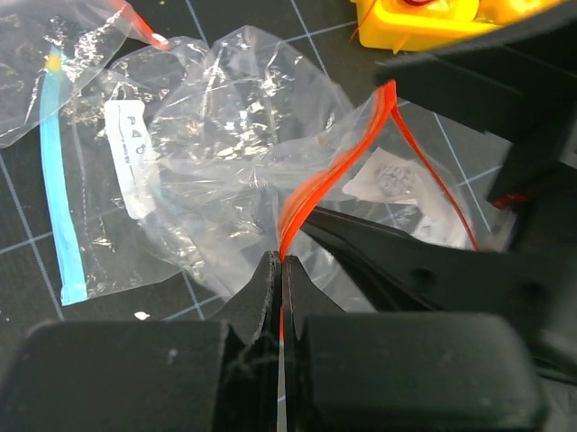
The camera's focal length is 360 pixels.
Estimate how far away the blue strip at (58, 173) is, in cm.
29.8
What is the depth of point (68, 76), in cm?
29.2
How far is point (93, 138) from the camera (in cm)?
30.3
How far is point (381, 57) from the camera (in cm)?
39.7
